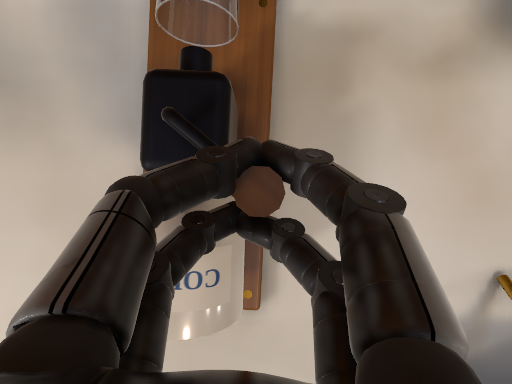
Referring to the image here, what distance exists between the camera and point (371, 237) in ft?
0.210

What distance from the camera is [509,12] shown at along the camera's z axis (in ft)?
0.990

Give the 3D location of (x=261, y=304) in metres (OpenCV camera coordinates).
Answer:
(0.007, 0.134, 0.313)

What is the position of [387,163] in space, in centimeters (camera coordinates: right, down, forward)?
(15.4, -3.3, 30.7)

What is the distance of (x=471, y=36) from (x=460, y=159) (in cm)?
14.2

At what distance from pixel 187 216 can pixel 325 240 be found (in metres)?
0.220

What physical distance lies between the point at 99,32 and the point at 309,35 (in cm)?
24.4

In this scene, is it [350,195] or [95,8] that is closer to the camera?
[350,195]

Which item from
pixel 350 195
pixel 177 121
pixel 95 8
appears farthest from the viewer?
pixel 95 8

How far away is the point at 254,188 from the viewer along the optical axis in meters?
0.109

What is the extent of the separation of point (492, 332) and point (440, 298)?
0.388m

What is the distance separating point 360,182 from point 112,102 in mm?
315

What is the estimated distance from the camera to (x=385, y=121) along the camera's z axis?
1.004 feet

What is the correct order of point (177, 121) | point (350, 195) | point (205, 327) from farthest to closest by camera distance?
point (205, 327)
point (177, 121)
point (350, 195)

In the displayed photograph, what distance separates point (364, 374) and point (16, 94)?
1.390ft

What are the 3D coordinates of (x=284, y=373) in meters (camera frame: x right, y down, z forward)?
(0.034, 0.218, 0.315)

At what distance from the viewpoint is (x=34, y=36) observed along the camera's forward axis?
306 millimetres

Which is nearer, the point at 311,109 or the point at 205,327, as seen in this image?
the point at 205,327

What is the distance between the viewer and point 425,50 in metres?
0.304

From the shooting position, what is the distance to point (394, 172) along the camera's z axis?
0.308 meters

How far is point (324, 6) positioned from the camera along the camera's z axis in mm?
303

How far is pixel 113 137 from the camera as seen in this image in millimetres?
308

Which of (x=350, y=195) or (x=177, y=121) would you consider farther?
(x=177, y=121)
